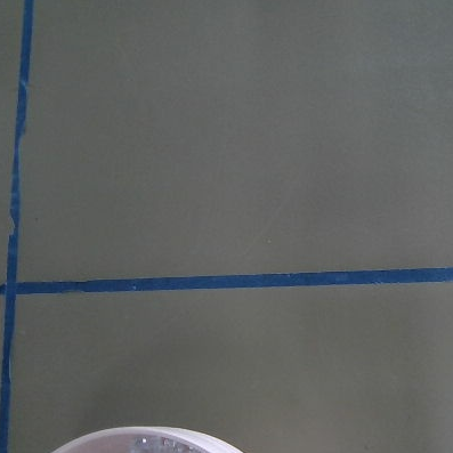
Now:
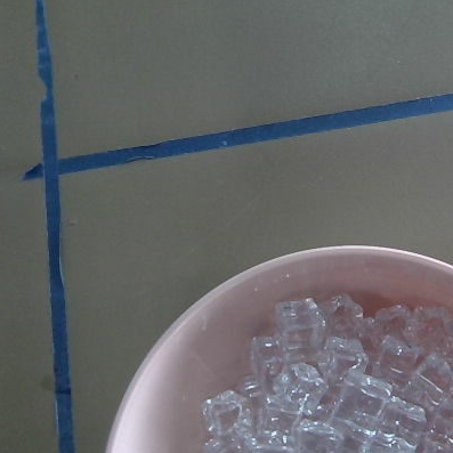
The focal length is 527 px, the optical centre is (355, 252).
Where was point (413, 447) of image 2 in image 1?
out of view
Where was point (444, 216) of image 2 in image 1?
[285, 370]
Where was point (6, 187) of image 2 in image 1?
out of view
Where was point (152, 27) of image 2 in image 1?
[94, 188]
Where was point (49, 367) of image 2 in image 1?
out of view
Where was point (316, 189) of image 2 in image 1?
[195, 334]
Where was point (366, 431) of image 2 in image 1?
out of view
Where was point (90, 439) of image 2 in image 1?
out of view
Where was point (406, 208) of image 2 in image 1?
[259, 359]
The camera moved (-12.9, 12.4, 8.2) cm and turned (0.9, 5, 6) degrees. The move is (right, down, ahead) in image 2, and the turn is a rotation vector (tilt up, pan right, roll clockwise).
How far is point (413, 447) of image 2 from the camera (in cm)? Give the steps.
In image 1: out of view, so can't triangulate
Depth by eye ≈ 25.3 cm
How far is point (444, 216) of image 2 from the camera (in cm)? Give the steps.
In image 1: (285, 370)
Lens distortion: small
Without the rotation = (285, 370) rotated by (-0.9, -5, -6) degrees = (251, 390)
Parallax in x = 251 - 444 = -193 px
Pixels from centre = 251 - 355 = -104 px
Depth = (focal length * move right - pixels from centre * move ahead) / parallax = (527 * (-12.9) - (-104) * 8.2) / (-193) = (-6798.3 - (-852.8)) / (-193) = -5945.5 / (-193) = 30.8 cm
